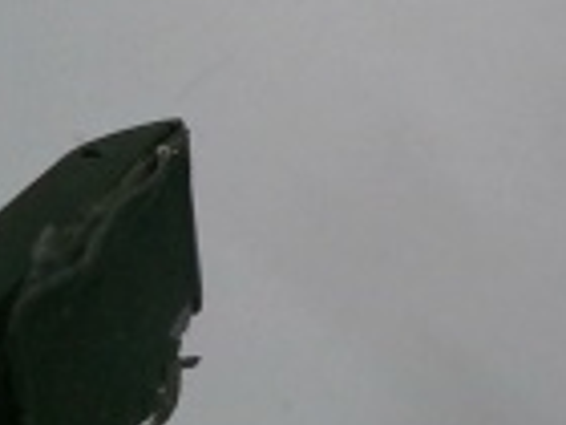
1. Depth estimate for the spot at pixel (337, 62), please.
approx. 232 millimeters
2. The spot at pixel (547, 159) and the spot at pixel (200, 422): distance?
approx. 97 millimeters
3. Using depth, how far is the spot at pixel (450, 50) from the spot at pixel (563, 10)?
approx. 33 millimeters
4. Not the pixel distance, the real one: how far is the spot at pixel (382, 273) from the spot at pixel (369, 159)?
approx. 30 millimeters
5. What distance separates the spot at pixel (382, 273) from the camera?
approx. 201 millimeters
